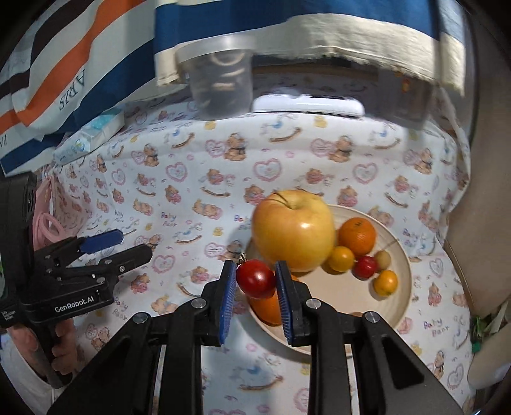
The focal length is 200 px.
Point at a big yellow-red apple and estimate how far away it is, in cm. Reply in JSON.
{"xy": [293, 229], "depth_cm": 17.0}
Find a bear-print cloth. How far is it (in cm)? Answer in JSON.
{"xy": [181, 183], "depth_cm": 27.7}
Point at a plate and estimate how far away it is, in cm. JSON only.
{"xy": [348, 294], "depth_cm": 18.0}
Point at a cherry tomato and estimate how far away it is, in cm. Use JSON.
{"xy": [254, 277], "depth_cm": 11.1}
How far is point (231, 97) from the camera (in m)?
0.207
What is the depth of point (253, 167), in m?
0.246
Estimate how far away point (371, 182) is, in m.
0.233
